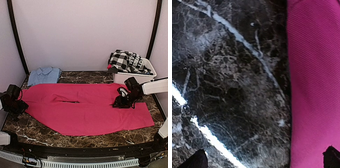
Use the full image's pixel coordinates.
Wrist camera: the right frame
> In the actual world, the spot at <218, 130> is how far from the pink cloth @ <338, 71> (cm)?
12.6 centimetres
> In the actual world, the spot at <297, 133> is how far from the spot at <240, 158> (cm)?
7.1 centimetres
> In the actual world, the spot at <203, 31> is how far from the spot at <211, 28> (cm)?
0.8 centimetres
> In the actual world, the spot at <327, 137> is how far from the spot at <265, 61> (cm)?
9.8 centimetres
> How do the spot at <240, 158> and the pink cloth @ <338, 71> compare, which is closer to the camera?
the pink cloth @ <338, 71>
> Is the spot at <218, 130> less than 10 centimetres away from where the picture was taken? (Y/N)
N
